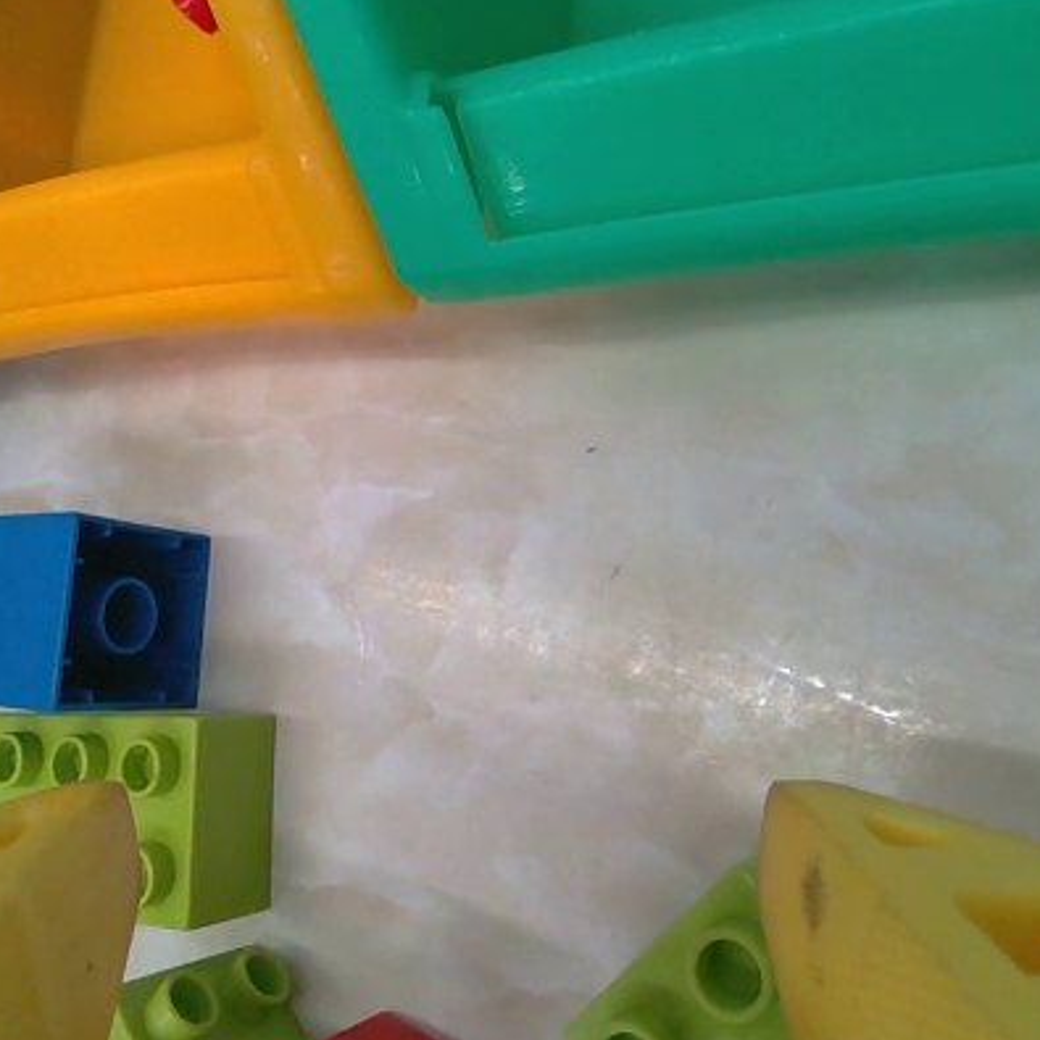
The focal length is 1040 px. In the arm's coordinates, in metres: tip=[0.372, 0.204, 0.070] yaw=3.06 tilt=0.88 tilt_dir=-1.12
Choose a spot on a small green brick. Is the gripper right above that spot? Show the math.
Small green brick: at (696, 999)
Where the gripper would land: (671, 801)
Error right in the image ≈ 0.010 m
Error up in the image ≈ -0.019 m
Image right, in the arm's axes = (cos(yaw), sin(yaw)) = (cos(3.06), sin(3.06)) = (-0.997, 0.082)
Image up, in the arm's axes = (-sin(yaw), cos(yaw)) = (-0.082, -0.997)
Move = error right × image right + error up × image up = 0.010 × (-0.997, 0.082) + (-0.019) × (-0.082, -0.997) = (-0.008, 0.020) m
New position = tip + move = (0.372, 0.204) + (-0.008, 0.020) = (0.364, 0.224) m
Distance to move = √((-0.008)² + 0.020²) = 0.022 m
Lined up (within 0.02 m)? 0.022 ≥ 0.02, so no
